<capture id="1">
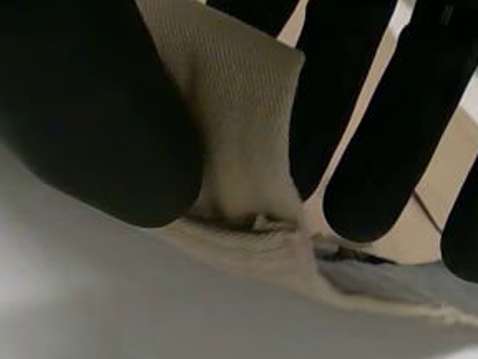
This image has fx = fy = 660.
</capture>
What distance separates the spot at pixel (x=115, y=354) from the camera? I'd say 18.6 centimeters.
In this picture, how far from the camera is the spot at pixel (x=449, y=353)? Looks like 27.5 centimeters.
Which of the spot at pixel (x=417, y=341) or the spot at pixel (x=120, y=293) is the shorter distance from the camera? The closer one is the spot at pixel (x=120, y=293).
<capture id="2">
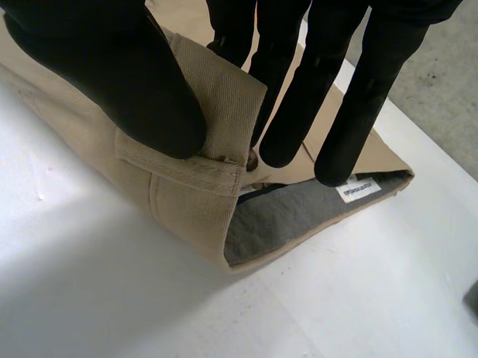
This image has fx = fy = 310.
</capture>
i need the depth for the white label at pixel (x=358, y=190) It's roughly 29.3 centimeters from the lens.
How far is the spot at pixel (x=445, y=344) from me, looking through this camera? 23.1 centimeters from the camera.
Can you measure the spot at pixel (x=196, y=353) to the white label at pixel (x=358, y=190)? Close to 21.4 centimeters.
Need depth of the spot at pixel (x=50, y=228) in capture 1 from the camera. The spot at pixel (x=50, y=228) in capture 1 sits about 21.0 centimeters away.
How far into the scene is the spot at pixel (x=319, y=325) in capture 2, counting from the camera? 18.4 centimeters, roughly.
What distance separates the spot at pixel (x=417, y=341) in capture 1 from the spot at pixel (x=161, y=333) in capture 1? 12.2 centimeters or so.
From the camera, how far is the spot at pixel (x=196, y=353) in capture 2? That's 14.0 centimeters.
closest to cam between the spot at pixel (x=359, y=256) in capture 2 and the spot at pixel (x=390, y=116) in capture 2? The spot at pixel (x=359, y=256) in capture 2 is nearer.
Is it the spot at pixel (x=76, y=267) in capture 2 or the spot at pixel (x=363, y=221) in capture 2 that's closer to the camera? Looks like the spot at pixel (x=76, y=267) in capture 2.
